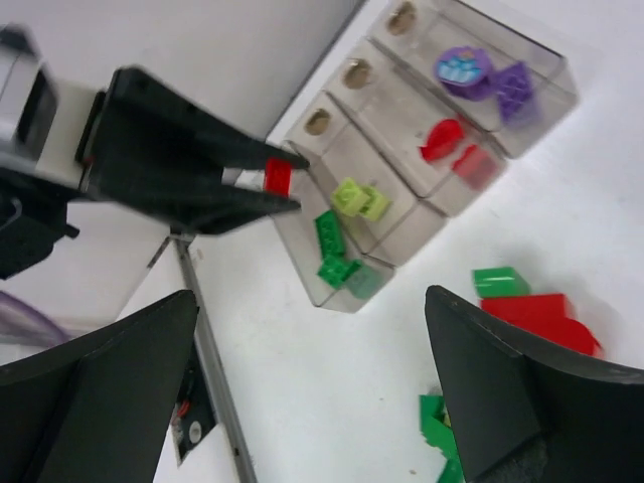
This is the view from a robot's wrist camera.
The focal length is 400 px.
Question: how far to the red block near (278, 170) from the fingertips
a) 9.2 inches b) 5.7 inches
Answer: b

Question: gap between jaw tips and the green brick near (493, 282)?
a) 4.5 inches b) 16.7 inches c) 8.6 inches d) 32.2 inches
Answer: c

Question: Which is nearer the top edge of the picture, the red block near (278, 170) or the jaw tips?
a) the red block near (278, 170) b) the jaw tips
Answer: a

